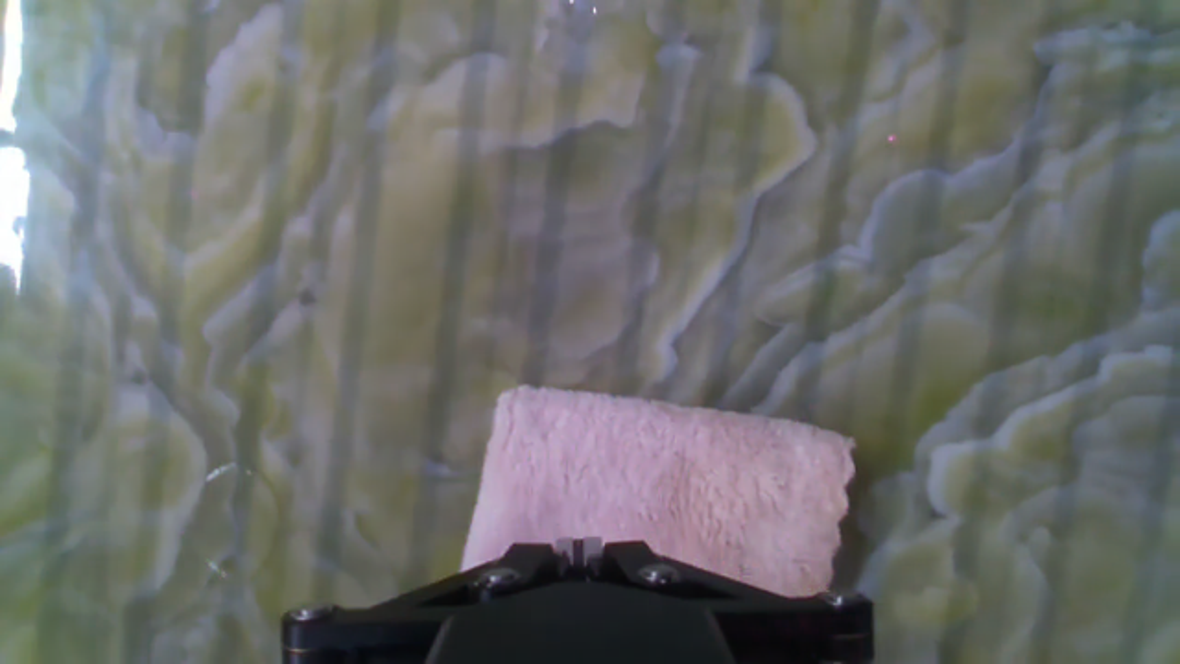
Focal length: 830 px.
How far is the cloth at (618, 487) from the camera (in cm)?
30.5
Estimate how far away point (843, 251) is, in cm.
35.9
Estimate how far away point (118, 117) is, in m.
0.35
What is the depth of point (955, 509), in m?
0.37
